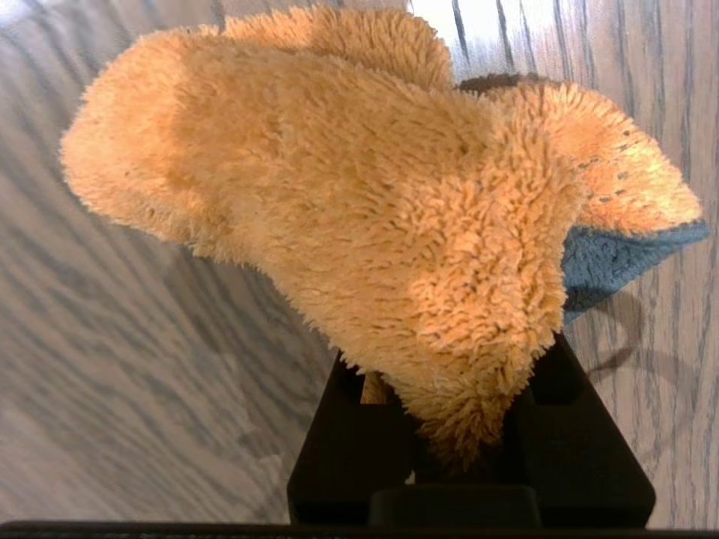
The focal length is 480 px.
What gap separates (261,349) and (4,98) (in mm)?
85

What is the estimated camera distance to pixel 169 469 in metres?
0.169

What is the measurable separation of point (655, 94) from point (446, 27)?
55 millimetres

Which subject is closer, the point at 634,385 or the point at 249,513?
the point at 634,385

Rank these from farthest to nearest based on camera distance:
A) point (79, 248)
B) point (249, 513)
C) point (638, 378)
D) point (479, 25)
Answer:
point (249, 513) > point (638, 378) > point (79, 248) > point (479, 25)

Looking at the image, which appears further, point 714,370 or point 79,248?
point 714,370

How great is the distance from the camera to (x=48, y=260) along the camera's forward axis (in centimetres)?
13.0

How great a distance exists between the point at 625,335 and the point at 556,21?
0.097 meters

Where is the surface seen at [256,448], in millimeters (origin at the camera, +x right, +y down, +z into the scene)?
(-35, 60, 165)

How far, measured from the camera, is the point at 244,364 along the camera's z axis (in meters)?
0.148

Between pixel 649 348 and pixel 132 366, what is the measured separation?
0.162m

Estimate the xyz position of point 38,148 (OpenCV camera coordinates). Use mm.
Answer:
(-75, -28, 117)

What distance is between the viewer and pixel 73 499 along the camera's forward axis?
0.574 feet

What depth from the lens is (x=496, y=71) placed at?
10.9 centimetres

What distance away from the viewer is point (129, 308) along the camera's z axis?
0.138 metres

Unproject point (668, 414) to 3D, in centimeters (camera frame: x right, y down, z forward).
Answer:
(11.2, 5.3, 16.5)

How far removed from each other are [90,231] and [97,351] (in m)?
0.038

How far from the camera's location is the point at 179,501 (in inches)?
6.98

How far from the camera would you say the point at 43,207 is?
0.405 ft

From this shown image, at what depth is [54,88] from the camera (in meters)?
0.110

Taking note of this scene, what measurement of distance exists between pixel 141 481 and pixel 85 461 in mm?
19

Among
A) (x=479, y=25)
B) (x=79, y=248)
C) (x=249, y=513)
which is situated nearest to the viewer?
(x=479, y=25)

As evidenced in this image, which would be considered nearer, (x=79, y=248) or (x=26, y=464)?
(x=79, y=248)
